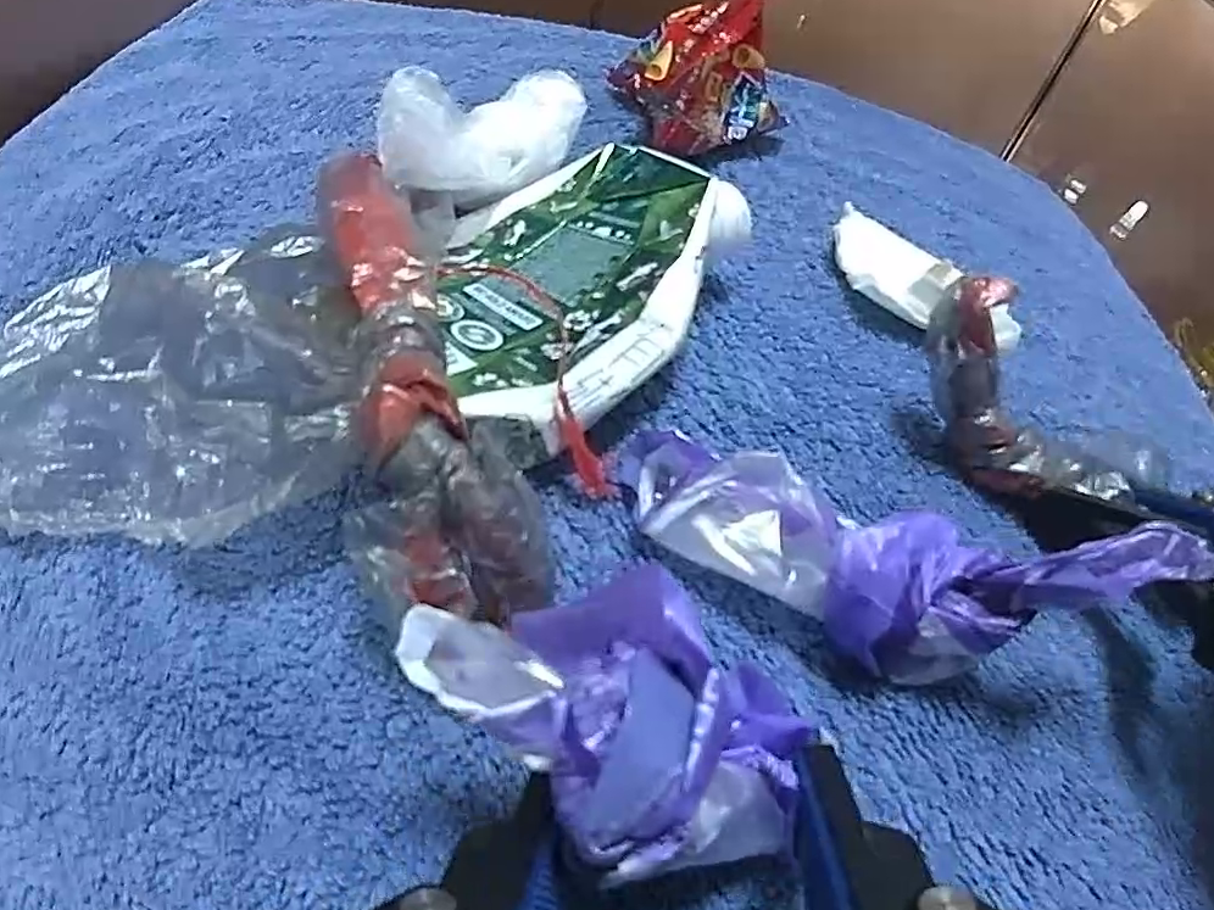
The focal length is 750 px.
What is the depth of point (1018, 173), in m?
0.423
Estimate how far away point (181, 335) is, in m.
0.126
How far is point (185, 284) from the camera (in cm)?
12.7
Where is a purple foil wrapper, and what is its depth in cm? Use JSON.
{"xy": [919, 603], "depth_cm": 14.5}
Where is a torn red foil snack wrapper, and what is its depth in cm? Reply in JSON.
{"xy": [696, 76], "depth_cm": 25.5}
